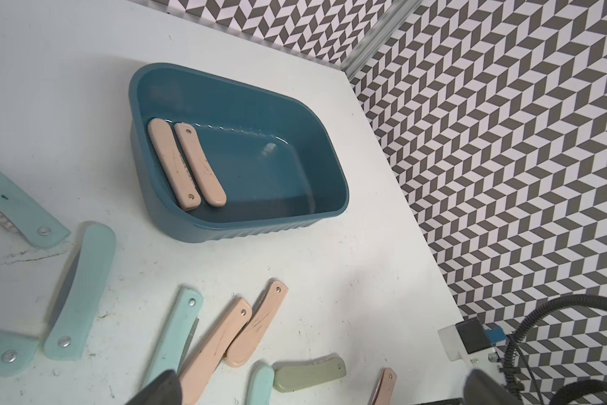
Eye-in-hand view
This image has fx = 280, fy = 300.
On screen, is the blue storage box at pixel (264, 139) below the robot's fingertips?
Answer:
No.
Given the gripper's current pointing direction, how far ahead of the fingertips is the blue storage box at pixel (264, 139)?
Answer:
36.4 cm.
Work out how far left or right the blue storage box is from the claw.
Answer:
Left 6.6 cm.
